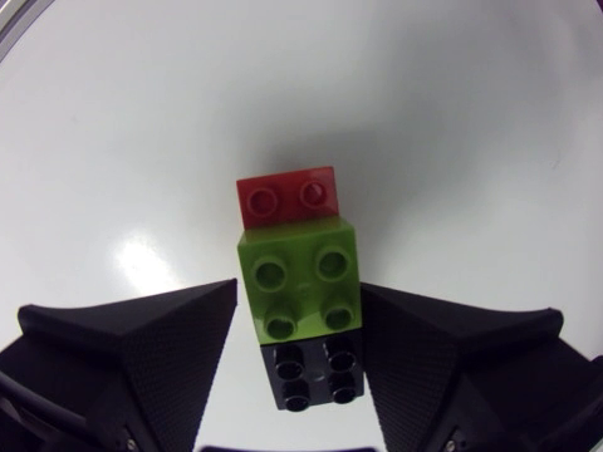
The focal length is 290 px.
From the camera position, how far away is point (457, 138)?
15.1 cm

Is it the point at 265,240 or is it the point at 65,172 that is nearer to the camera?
the point at 265,240

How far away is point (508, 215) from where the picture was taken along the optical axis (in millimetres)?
168

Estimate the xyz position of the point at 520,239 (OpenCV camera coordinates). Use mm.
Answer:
(170, 13, 174)

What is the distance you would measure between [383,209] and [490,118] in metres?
0.101

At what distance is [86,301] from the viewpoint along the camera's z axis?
14.6 centimetres

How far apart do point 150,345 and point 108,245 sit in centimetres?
11.3

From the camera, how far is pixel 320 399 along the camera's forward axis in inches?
4.05

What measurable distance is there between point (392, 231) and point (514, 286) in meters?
0.135

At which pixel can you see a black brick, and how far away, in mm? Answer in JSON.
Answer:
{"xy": [313, 369], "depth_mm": 100}

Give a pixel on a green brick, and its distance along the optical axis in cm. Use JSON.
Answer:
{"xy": [300, 283], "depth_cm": 9.0}

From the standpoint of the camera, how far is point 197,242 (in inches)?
5.77

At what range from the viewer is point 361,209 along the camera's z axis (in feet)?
0.502

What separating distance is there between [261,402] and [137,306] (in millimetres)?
149

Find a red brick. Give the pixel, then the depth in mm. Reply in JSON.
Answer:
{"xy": [290, 199], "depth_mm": 106}

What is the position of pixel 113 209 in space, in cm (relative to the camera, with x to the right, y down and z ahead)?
(-10.6, -0.8, 13.7)

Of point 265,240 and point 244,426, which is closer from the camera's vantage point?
point 265,240

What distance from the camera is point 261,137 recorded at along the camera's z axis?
0.139m

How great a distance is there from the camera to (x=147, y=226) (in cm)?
14.1
